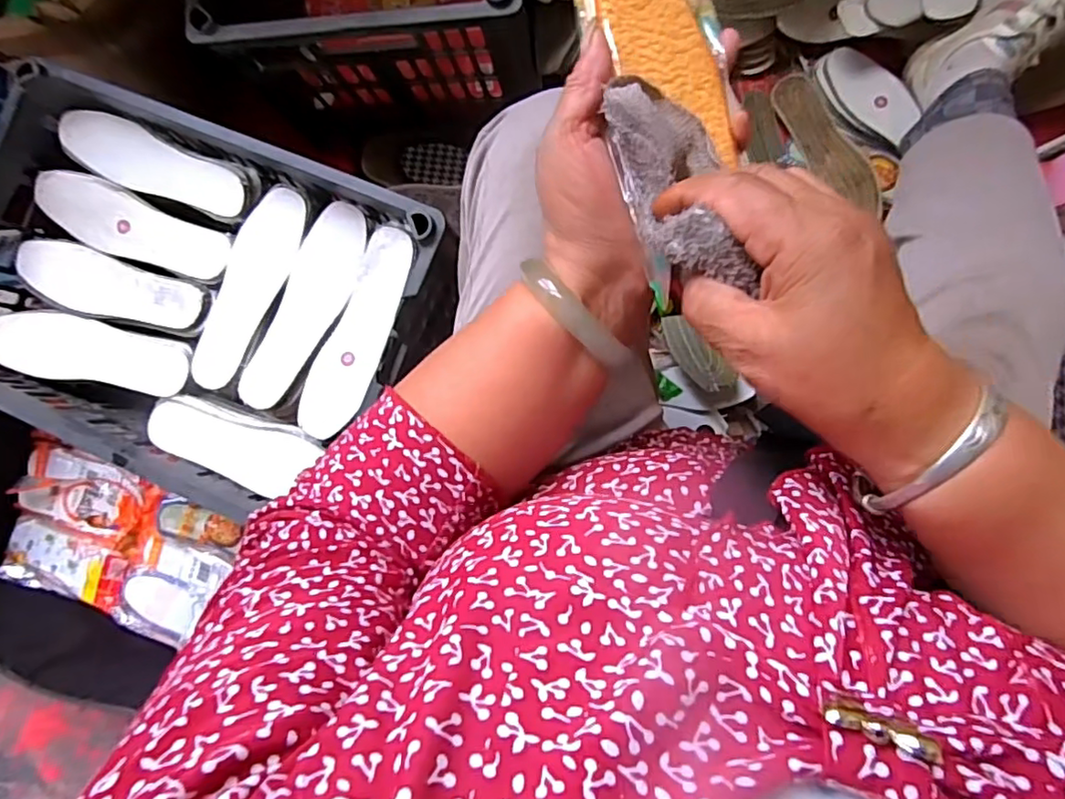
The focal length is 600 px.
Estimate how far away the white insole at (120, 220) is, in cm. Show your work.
Endpoints: (34, 186), (224, 270)
Real size: about 22.4 cm
Size in the image = sqrt((224 - 34)^2 + (270 - 186)^2) = 208 px
Depth = focal length * real size / size in the image = 600 * 22.4 / 208 = 64.6 cm
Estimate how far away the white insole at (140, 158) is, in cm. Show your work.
Endpoints: (58, 123), (245, 204)
Real size: about 21.8 cm
Size in the image = sqrt((245 - 58)^2 + (204 - 123)^2) = 204 px
Depth = focal length * real size / size in the image = 600 * 21.8 / 204 = 64.1 cm
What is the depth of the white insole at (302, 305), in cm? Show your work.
Endpoints: (355, 206), (260, 410)
Real size: about 23.1 cm
Size in the image = sqrt((355 - 260)^2 + (410 - 206)^2) = 225 px
Depth = focal length * real size / size in the image = 600 * 23.1 / 225 = 61.6 cm
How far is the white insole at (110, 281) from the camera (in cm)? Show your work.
Endpoints: (16, 257), (203, 319)
Real size: about 21.3 cm
Size in the image = sqrt((203 - 16)^2 + (319 - 257)^2) = 197 px
Depth = focal length * real size / size in the image = 600 * 21.3 / 197 = 64.9 cm
